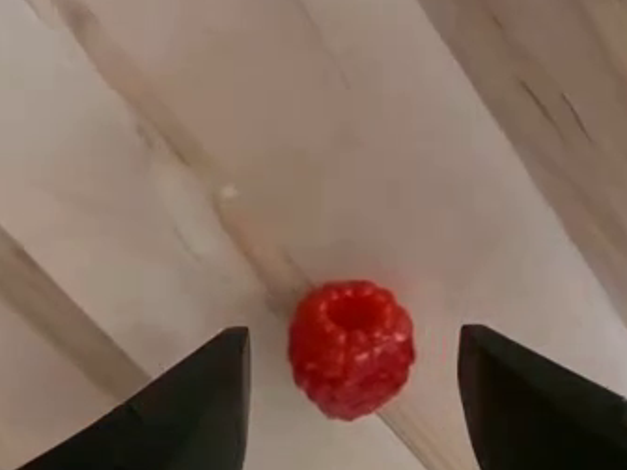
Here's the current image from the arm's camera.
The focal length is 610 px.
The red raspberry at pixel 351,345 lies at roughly 106 mm from the camera.
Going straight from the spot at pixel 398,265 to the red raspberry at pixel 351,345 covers 21 mm.
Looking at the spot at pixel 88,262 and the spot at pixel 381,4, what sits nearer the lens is the spot at pixel 381,4.
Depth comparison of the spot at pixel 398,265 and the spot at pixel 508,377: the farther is the spot at pixel 398,265.
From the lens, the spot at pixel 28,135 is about 113 mm away.
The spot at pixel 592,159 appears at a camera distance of 107 mm.
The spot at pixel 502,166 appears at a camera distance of 109 mm.
